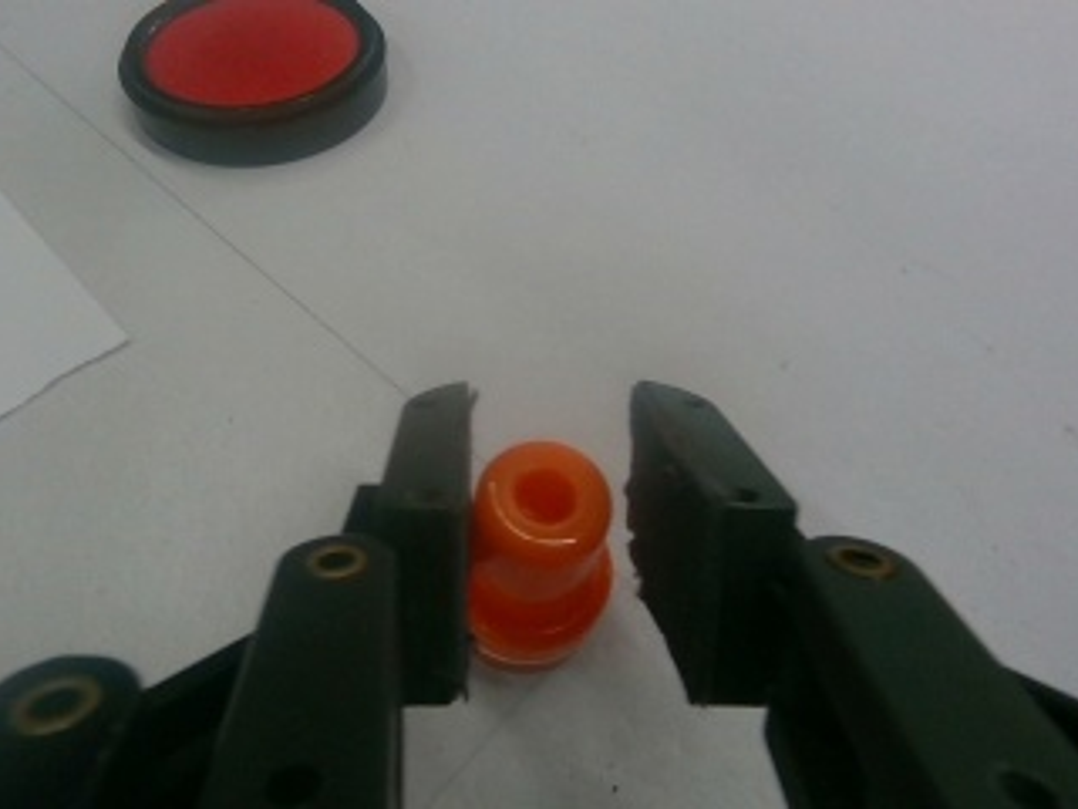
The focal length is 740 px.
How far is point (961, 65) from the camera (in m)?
0.22
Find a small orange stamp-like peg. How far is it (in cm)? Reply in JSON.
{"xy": [540, 574], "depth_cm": 8.5}
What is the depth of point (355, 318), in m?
0.16
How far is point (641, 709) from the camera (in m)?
0.12
